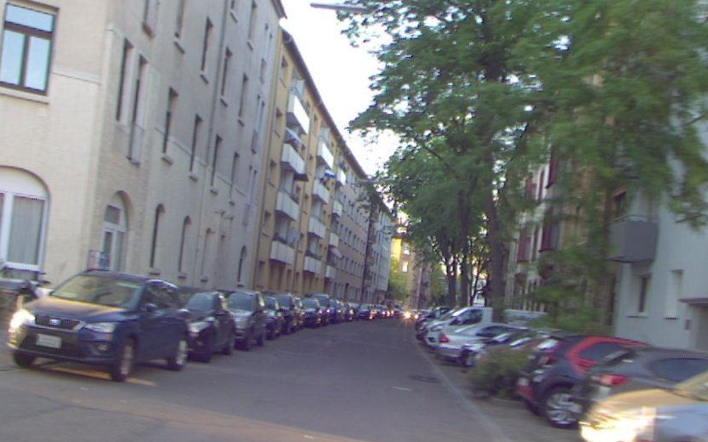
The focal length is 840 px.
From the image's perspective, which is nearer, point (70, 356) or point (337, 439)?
point (337, 439)

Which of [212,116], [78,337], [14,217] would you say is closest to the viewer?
[78,337]

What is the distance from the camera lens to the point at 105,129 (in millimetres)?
20441

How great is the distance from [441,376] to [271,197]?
25.7 metres

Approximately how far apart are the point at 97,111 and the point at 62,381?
33.2 ft

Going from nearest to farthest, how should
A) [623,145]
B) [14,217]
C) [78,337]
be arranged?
[78,337], [623,145], [14,217]

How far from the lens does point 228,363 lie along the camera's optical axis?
703 inches

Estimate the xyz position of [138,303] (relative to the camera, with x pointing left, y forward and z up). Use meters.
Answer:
(3.32, 12.71, -1.23)

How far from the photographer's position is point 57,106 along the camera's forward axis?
64.9 feet

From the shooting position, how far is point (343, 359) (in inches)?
937

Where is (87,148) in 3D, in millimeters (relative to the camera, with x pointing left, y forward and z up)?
(6408, 20070, 1644)

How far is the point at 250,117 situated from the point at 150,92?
15932mm

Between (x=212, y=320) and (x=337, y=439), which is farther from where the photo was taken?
(x=212, y=320)

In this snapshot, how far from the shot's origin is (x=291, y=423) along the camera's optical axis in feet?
34.5

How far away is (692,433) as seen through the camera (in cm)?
844

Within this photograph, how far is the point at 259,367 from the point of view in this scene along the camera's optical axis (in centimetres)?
1800

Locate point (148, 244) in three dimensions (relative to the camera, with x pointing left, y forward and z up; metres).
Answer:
(6.28, 25.34, -0.71)

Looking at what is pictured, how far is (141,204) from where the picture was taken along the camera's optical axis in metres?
23.9

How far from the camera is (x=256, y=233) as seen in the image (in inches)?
1753

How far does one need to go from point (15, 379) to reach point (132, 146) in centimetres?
1240

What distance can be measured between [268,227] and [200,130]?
16.7 meters

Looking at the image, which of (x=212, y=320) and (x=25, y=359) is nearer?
(x=25, y=359)

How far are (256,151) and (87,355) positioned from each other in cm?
3098
